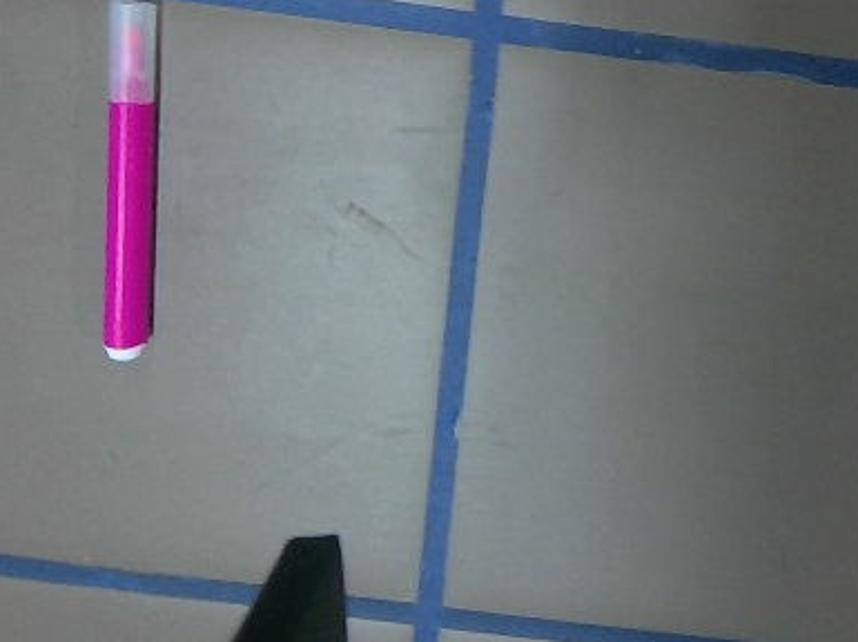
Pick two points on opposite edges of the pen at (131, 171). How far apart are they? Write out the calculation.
Physical size ~ 13.6 cm
Edge pixels: (128, 360), (135, 1)
Apparent size = sqrt((135 - 128)**2 + (360 - 1)**2) = 359 px
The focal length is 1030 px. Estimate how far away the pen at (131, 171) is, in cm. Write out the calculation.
Distance = focal length * physical size / apparent size = 1030 * 13.6 / 359 = 39.0 cm
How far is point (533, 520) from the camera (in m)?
0.418
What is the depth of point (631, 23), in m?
0.377
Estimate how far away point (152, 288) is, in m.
0.397
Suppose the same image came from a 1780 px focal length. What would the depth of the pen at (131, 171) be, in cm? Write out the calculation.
Distance = focal length * physical size / apparent size = 1780 * 13.6 / 359 = 67.4 cm
